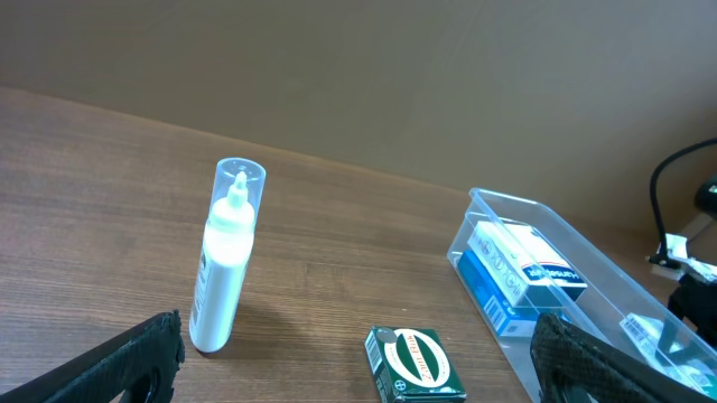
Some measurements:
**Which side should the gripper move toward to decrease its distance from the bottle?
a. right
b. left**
b

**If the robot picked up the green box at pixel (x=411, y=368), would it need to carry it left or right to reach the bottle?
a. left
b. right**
a

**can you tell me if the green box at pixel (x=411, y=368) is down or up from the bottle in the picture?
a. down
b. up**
a

